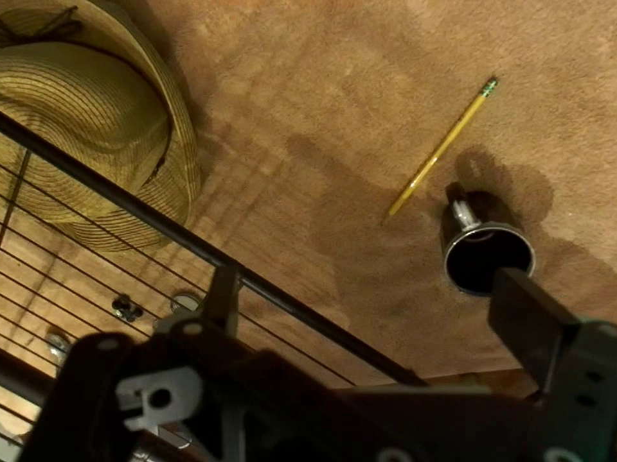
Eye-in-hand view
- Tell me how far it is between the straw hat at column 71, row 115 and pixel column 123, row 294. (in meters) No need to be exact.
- 0.30 m
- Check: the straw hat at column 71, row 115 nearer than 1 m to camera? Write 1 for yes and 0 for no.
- 1
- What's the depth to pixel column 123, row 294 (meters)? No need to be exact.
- 0.62 m
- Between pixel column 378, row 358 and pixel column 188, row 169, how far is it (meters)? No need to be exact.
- 0.26 m
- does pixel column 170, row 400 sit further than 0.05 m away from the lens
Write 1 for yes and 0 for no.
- 1
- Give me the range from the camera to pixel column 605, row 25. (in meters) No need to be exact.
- 0.41 m
